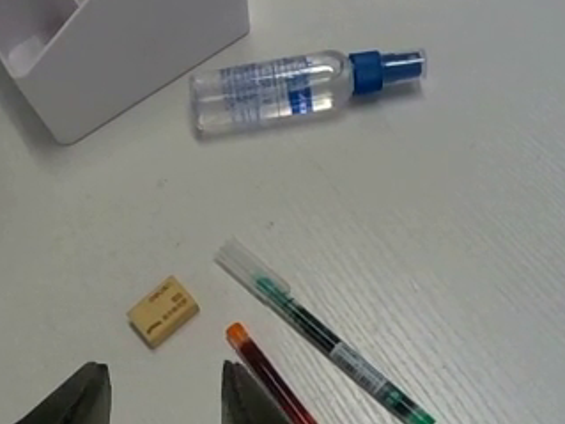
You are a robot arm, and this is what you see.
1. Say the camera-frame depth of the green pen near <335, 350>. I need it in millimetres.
344
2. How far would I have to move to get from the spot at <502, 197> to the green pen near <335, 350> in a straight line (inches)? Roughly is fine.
5
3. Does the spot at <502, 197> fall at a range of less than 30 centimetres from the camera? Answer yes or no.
No.
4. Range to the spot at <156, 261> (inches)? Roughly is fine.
15
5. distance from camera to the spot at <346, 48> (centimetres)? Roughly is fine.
44
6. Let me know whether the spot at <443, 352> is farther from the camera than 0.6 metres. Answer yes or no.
No.
